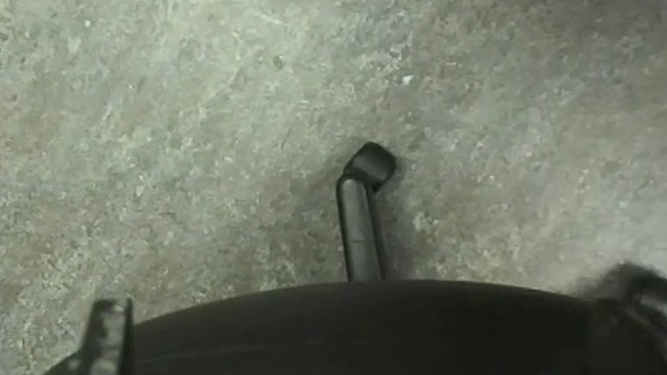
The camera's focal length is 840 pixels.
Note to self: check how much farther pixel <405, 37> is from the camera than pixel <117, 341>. 867 millimeters
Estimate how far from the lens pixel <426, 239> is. 1013 millimeters
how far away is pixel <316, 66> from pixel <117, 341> 901 millimeters
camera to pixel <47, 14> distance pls 1066 millimeters
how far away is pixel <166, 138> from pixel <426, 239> 342 millimeters
